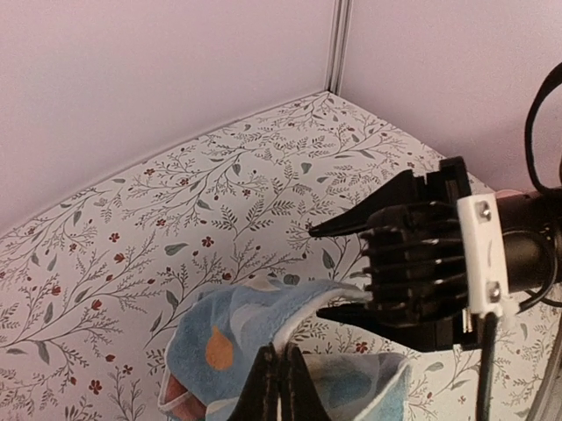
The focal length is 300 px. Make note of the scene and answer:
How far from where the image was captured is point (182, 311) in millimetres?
321

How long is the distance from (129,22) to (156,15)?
47 mm

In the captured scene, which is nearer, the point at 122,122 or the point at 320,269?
the point at 320,269

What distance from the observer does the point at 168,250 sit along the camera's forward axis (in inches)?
14.91

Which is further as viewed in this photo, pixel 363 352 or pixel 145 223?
pixel 145 223

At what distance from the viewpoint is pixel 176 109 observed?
520 millimetres

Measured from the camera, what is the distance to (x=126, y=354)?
0.908ft

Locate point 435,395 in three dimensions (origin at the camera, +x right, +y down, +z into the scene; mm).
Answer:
(174, 209, 255)

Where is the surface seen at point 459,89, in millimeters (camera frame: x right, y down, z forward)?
(374, -243, 509)

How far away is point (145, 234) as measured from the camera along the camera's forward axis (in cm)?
39.5

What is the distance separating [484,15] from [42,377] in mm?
882

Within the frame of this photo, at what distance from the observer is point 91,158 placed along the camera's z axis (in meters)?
0.451

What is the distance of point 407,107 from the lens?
634 millimetres

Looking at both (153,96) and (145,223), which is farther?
(153,96)

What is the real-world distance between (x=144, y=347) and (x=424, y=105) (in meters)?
0.689

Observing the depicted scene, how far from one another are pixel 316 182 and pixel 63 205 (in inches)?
17.12

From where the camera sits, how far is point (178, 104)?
0.517m

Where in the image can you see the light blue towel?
(228,324)
